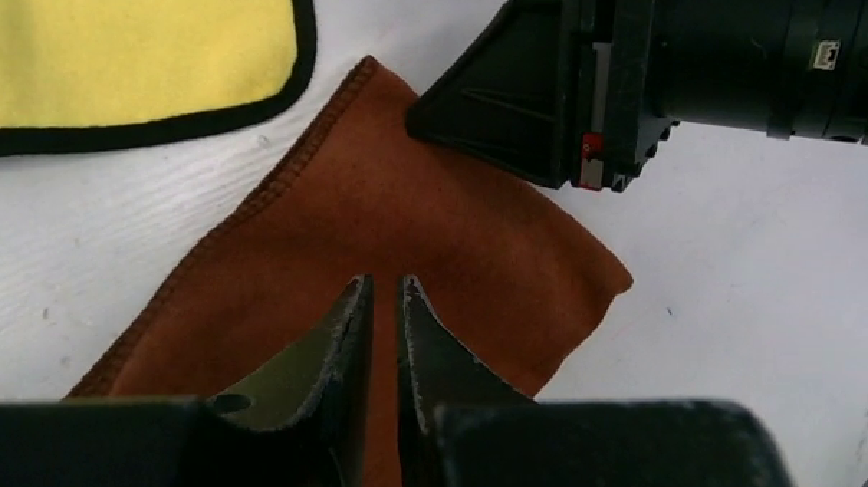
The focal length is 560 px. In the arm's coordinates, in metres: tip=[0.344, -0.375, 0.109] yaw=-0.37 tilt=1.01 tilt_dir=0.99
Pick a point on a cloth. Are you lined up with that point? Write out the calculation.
Cloth: at (378, 203)
Going straight down, the gripper lands at: (327, 278)
Error right in the picture ≈ 0.019 m
Error up in the picture ≈ 0.031 m
Picture right, in the arm's axes = (cos(yaw), sin(yaw)) = (cos(-0.37), sin(-0.37)) = (0.932, -0.362)
Picture up, in the arm's axes = (-sin(yaw), cos(yaw)) = (0.362, 0.932)
Move = error right * picture right + error up * picture up = 0.019 * (0.932, -0.362) + 0.031 * (0.362, 0.932) = (0.029, 0.022) m
New position = tip + move = (0.344, -0.375) + (0.029, 0.022) = (0.373, -0.353) m
Length of the move = sqrt(0.029^2 + 0.022^2) = 0.036 m
Lined up (within 0.02 m)? 0.036 >= 0.02, so no
